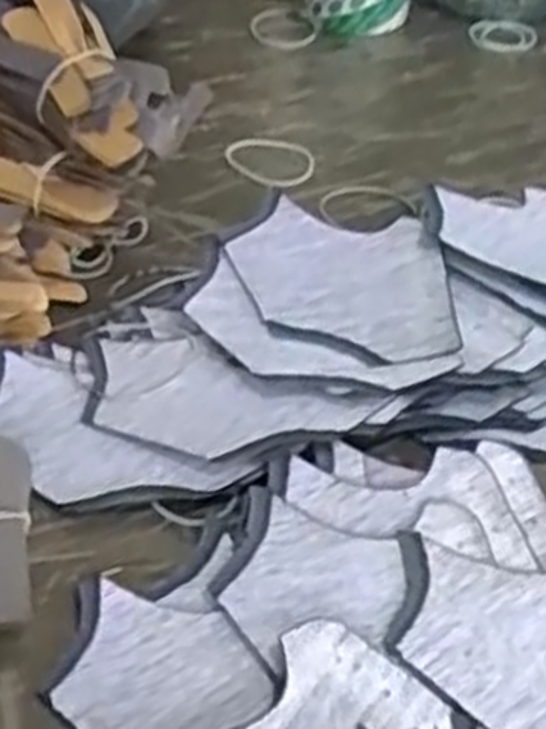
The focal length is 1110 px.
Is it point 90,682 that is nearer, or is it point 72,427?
point 90,682

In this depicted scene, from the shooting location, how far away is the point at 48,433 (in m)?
0.509

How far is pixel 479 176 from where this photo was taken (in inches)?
26.90

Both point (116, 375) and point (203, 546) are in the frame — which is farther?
point (116, 375)

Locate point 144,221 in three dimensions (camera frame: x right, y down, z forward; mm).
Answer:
(-72, -80, 618)

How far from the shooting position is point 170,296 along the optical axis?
0.559 meters

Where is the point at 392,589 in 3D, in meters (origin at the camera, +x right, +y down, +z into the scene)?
(0.047, 0.088, 0.444)

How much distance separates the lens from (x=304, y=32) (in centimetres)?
80.7

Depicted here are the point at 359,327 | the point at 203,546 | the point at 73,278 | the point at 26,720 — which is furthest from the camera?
the point at 73,278

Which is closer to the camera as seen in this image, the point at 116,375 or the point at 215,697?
the point at 215,697

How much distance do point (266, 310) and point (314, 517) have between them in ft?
0.368

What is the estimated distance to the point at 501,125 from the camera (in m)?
0.721

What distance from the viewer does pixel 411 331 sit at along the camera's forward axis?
20.32 inches

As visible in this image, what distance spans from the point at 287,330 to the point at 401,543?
0.121m

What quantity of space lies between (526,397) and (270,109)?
12.24 inches

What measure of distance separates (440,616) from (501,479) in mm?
76

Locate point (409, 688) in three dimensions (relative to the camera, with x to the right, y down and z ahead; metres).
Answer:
(0.050, 0.116, 0.413)

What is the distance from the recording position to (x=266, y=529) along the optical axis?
0.463 metres

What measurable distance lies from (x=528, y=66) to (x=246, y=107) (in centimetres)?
21.2

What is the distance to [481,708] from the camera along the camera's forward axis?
0.410 metres

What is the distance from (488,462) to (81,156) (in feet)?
0.876

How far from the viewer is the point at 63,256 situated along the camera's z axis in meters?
0.577

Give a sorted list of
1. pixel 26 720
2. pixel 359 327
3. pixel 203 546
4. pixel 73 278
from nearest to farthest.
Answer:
pixel 26 720 < pixel 203 546 < pixel 359 327 < pixel 73 278
